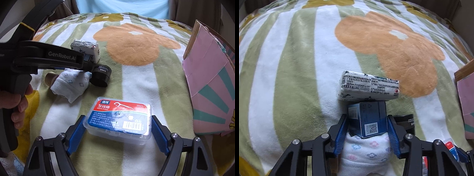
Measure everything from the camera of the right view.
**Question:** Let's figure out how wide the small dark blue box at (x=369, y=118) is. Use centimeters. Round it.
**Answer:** 4 cm

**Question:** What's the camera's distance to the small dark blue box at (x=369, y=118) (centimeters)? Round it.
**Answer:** 10 cm

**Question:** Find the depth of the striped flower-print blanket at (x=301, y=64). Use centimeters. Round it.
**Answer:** 13 cm

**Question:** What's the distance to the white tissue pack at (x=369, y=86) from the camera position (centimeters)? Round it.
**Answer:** 9 cm

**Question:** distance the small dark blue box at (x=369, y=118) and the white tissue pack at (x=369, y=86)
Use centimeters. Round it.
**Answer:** 3 cm

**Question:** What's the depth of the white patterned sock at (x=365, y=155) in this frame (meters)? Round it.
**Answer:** 0.09 m

